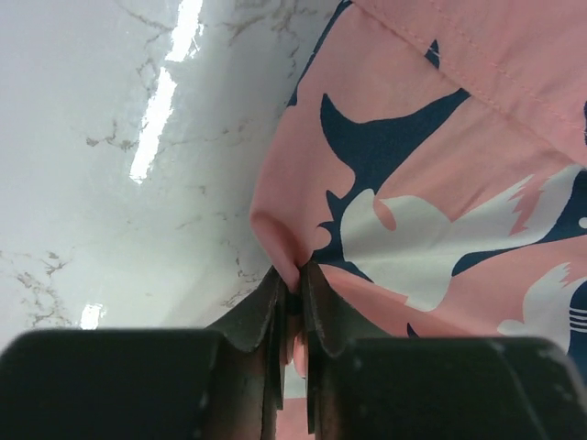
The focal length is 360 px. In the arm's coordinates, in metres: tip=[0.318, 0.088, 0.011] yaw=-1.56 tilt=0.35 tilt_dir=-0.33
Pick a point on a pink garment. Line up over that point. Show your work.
Pink garment: pixel (425, 173)
Where the gripper would land: (294, 266)
Error right in the image ≈ 0.045 m
Error up in the image ≈ 0.042 m
Image right, in the arm's axes = (cos(yaw), sin(yaw)) = (cos(-1.56), sin(-1.56)) = (0.011, -1.000)
Image up, in the arm's axes = (-sin(yaw), cos(yaw)) = (1.000, 0.011)
Move = error right × image right + error up × image up = 0.045 × (0.011, -1.000) + 0.042 × (1.000, 0.011) = (0.042, -0.045) m
Target = tip + move = (0.318, 0.088) + (0.042, -0.045) = (0.360, 0.043) m
Distance to move = √(0.042² + (-0.045)²) = 0.062 m
Lined up before the move (within 0.02 m)? 0.062 ≥ 0.02, so no
